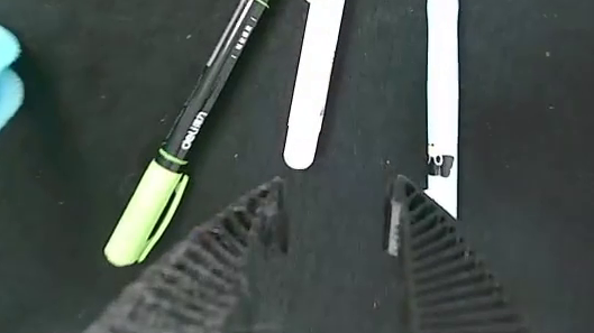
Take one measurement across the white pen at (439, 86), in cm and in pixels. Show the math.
Physical size ≈ 1.2 cm
Edge pixels: (427, 86), (458, 86)
Apparent size = 458 − 427 = 31 px
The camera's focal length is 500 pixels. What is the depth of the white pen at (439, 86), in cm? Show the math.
Distance = focal length × physical size ÷ apparent size = 500 × 1.2 ÷ 31 = 19.4 cm
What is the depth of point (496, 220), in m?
0.204
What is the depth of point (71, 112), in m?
0.195
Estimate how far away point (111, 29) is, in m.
0.195
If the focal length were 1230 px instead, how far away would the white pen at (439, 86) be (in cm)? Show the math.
Distance = focal length × physical size ÷ apparent size = 1230 × 1.2 ÷ 31 = 47.6 cm
